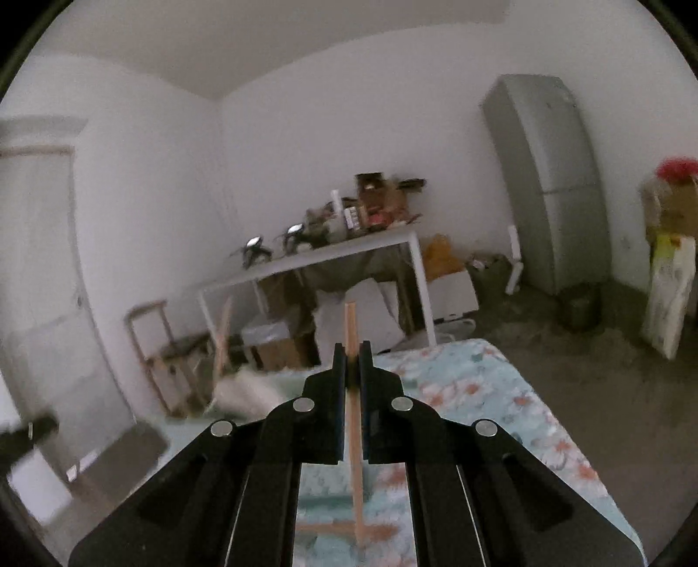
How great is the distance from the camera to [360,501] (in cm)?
11.0

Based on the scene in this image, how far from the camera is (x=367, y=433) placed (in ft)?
0.24

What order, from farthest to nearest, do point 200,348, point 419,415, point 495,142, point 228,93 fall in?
point 228,93 → point 495,142 → point 200,348 → point 419,415

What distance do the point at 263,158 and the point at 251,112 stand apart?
602 millimetres

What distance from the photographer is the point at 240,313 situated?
7.422 ft

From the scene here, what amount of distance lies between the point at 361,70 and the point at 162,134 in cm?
189.5

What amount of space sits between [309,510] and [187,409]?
1648 millimetres

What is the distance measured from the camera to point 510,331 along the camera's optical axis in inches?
54.25

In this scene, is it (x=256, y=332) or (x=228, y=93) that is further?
(x=228, y=93)

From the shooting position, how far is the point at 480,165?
1.89 m

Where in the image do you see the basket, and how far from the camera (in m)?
[244, 393], 0.199 m

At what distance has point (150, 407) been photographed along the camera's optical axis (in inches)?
47.90

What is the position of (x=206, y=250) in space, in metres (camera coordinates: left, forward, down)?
(1.296, 2.030, -0.322)

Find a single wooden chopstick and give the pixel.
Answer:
[354, 428]

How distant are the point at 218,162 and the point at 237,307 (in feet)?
4.87

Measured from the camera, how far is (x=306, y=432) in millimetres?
72

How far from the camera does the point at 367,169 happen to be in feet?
6.84

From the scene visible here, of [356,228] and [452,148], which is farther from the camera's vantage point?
[452,148]

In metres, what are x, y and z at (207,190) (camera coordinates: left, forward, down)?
(1.390, 2.106, -0.903)
